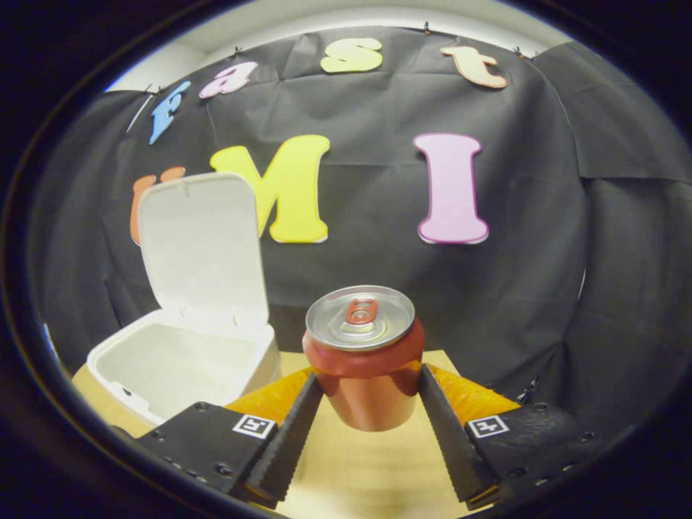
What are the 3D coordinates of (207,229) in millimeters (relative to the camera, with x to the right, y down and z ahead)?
(-147, -36, 210)

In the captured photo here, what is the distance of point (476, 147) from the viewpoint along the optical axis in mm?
429

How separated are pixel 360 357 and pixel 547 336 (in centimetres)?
73.3

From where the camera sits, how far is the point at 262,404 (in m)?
0.086

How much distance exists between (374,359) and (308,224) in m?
0.483

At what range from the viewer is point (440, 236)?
485mm

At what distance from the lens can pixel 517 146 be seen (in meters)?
0.405

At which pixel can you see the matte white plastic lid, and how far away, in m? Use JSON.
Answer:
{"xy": [201, 249], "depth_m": 0.217}

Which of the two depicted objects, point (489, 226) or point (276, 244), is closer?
point (489, 226)

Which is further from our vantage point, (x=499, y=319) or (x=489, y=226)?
(x=499, y=319)

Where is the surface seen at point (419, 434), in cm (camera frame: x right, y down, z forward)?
(12.7, 38.1, 30.1)

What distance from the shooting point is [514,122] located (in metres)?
0.384

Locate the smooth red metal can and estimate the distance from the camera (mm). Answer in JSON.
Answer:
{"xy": [363, 357], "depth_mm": 94}

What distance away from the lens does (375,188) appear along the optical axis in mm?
507

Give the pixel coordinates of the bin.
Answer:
(181, 367)

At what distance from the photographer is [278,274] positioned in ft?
1.858

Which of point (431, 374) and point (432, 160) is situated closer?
point (431, 374)

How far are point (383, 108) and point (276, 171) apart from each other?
332 millimetres

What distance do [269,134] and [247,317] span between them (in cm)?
53.2

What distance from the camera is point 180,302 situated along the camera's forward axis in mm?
234
